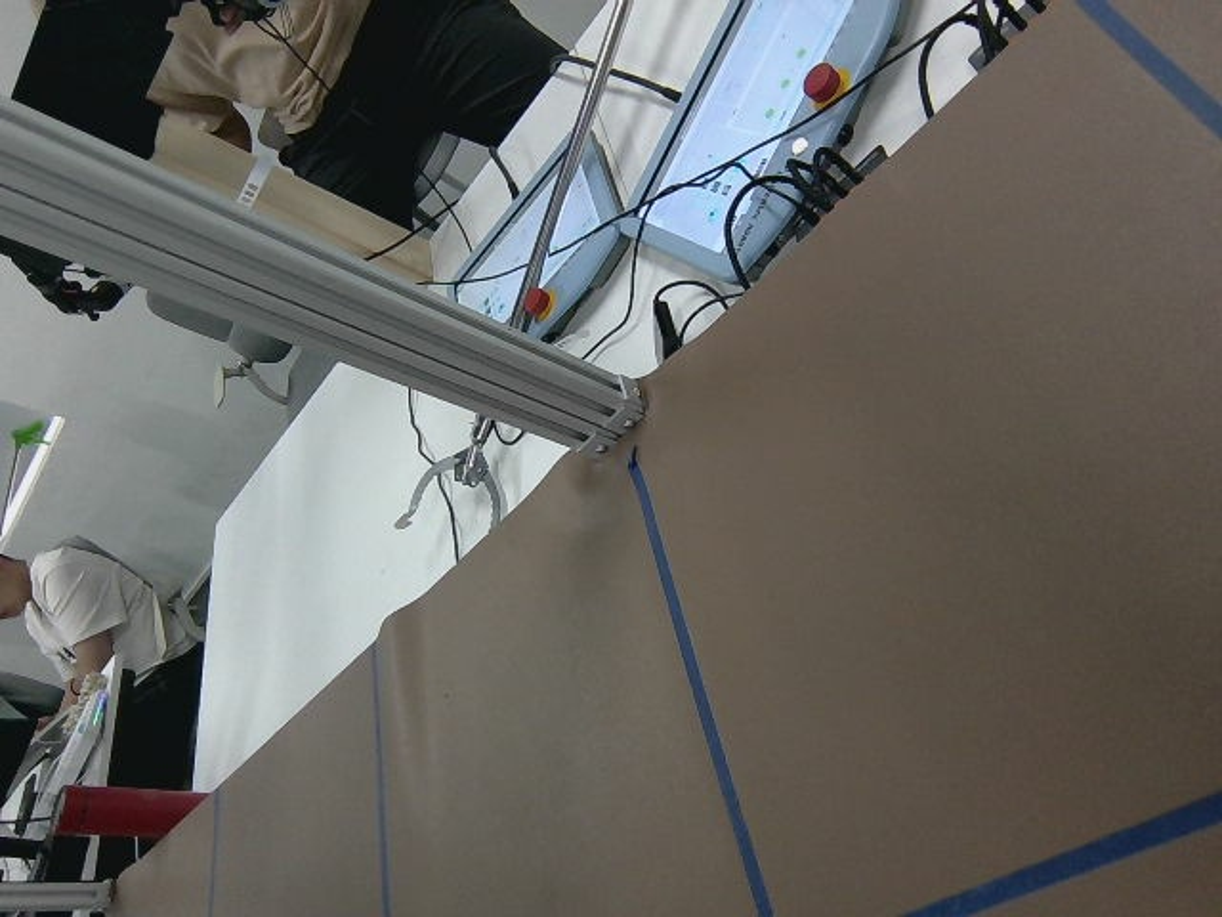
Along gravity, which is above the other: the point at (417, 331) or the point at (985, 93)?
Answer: the point at (417, 331)
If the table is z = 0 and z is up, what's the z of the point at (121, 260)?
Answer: 358mm
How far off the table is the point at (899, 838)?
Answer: 0mm
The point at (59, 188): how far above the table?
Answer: 396mm
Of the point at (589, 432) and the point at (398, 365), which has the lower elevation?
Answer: the point at (589, 432)
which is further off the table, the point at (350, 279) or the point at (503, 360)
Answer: the point at (350, 279)
